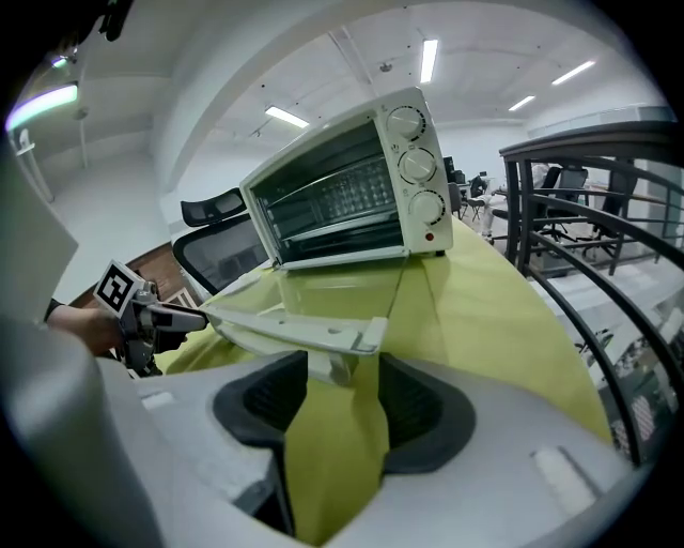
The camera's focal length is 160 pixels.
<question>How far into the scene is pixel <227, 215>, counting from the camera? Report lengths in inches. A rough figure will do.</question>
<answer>Close to 26 in.</answer>
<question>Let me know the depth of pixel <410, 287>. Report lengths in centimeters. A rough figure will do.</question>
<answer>It's roughly 22 cm from the lens.</answer>
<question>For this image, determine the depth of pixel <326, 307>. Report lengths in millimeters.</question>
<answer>I'd say 237 mm.</answer>
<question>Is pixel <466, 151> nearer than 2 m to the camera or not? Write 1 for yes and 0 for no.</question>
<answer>0</answer>
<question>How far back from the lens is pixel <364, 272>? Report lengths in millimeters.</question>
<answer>It's roughly 304 mm from the lens.</answer>
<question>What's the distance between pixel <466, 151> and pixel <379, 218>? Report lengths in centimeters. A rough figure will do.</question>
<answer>My estimate is 617 cm.</answer>
